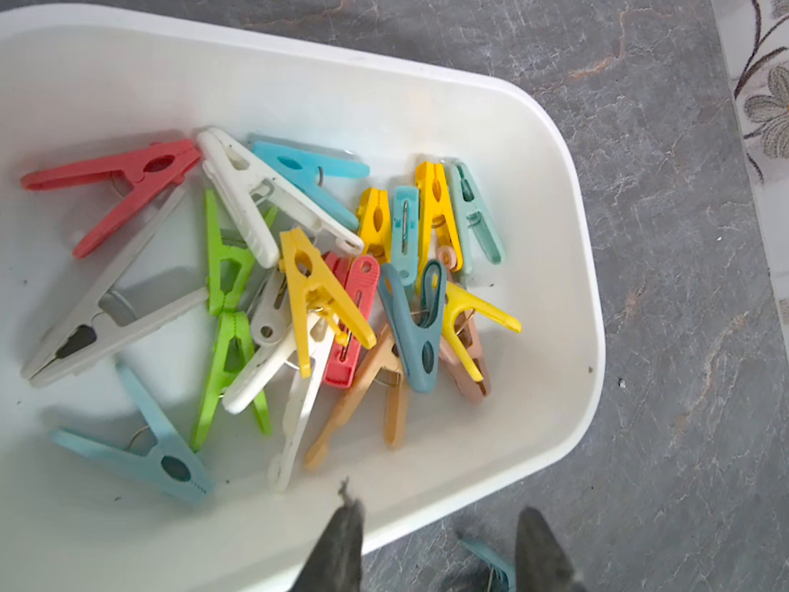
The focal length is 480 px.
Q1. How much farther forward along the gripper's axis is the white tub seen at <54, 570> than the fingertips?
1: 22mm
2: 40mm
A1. 1

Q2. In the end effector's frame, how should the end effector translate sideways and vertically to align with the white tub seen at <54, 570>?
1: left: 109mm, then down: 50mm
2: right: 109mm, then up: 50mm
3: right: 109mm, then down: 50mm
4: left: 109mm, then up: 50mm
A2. 1

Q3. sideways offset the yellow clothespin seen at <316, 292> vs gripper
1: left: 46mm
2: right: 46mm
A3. 1

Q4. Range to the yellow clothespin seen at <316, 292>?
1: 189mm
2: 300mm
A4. 1

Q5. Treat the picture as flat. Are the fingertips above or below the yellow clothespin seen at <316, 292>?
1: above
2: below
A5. 2

